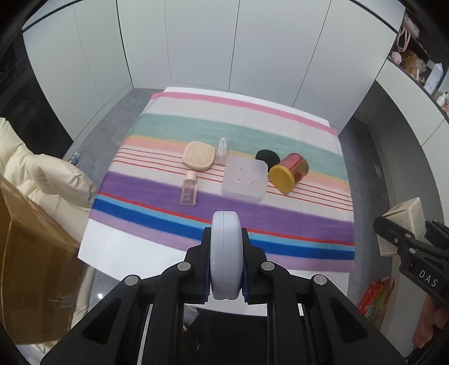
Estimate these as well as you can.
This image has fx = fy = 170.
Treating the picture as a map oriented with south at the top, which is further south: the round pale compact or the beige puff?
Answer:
the beige puff
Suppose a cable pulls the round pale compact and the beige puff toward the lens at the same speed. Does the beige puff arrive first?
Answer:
no
